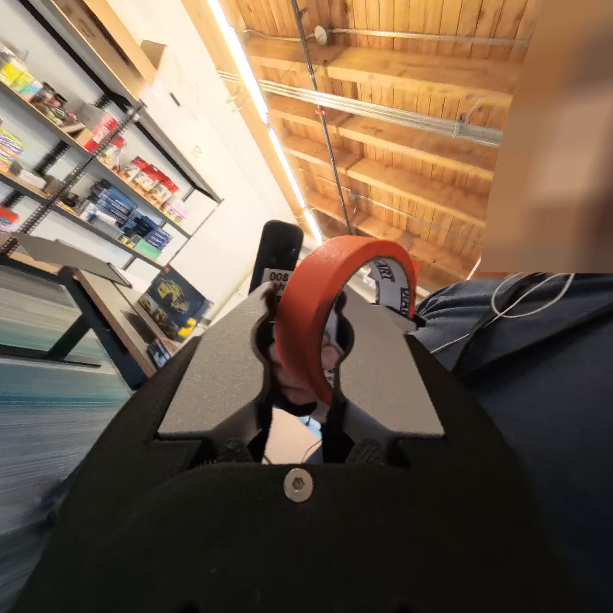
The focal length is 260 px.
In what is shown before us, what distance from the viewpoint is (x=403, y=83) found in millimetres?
2087

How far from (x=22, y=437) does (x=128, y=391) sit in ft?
2.41

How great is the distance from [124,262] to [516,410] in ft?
13.69

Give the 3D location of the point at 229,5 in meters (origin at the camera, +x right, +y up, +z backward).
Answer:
(-0.830, 3.224, -2.758)

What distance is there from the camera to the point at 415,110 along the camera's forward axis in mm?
2508

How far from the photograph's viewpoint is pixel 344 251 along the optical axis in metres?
0.12

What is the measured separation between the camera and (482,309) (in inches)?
11.49

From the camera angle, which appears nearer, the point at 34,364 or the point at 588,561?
the point at 588,561

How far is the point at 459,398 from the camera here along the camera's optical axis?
71mm

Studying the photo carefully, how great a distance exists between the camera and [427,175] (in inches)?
120.06

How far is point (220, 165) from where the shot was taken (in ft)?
12.07

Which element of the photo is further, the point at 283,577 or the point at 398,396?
the point at 398,396

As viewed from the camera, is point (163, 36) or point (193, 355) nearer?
point (193, 355)

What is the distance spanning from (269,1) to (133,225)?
8.888 ft

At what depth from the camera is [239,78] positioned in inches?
113.53

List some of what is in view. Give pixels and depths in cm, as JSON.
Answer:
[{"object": "orange tape roll", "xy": [308, 318], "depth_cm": 11.3}, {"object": "wooden ceiling", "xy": [397, 137], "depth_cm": 264.4}]

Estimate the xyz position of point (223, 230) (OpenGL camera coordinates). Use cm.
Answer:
(-138.8, 127.6, -430.8)

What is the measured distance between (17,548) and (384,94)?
3.79 m
